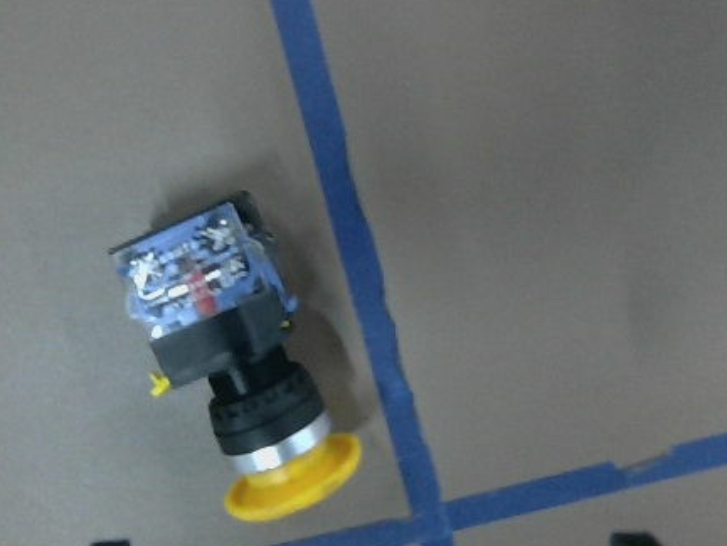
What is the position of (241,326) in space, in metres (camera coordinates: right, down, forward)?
(-0.029, 0.013, 0.184)

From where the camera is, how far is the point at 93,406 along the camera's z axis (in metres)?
0.220

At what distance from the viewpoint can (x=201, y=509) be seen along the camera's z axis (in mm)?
228

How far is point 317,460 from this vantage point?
0.194 meters

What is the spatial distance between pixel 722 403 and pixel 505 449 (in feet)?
0.199

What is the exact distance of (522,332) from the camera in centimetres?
21.8

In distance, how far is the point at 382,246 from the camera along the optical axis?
21.2 cm

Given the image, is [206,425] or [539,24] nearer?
[539,24]

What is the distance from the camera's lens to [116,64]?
20.0 centimetres

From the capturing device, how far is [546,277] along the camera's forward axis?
21.4 cm

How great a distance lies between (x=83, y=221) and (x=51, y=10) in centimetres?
5.5

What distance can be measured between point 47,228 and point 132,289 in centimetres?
4.4

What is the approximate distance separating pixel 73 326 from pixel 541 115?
13.9 centimetres

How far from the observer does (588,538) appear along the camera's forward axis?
0.761ft

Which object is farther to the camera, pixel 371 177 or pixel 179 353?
pixel 371 177

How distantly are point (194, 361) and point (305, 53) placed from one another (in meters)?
0.083

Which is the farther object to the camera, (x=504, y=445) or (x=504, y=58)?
(x=504, y=445)

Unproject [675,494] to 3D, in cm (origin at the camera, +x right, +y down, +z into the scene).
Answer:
(8.9, 6.3, 23.0)

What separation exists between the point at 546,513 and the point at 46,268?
15.8cm

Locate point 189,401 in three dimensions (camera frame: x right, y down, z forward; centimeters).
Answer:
(-5.0, 3.7, 22.1)

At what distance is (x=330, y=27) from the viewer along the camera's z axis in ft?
0.653
